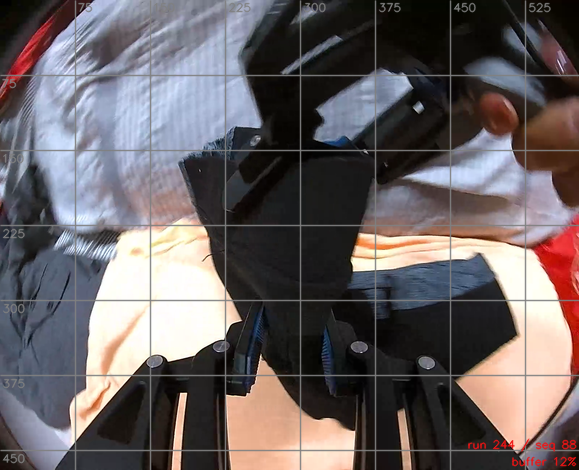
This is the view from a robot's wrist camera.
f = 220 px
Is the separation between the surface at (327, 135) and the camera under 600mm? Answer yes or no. Yes
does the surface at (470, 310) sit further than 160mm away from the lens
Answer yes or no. Yes
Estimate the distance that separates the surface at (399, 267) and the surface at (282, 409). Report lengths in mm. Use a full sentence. The distance separating the surface at (399, 267) and the surface at (282, 409) is roughly 272mm.
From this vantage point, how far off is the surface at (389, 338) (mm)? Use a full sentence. The picture puts the surface at (389, 338) at a depth of 240mm.
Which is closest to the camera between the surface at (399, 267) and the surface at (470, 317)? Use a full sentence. Of the surface at (470, 317) and the surface at (399, 267), the one nearer the lens is the surface at (470, 317).
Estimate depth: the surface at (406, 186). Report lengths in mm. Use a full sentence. The surface at (406, 186) appears at a camera distance of 288mm.
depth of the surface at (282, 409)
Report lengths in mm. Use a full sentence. The camera's distance to the surface at (282, 409) comes out to 205mm.
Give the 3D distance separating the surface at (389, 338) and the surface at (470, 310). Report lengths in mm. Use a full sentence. Measured point to point, the surface at (389, 338) and the surface at (470, 310) are 144mm apart.
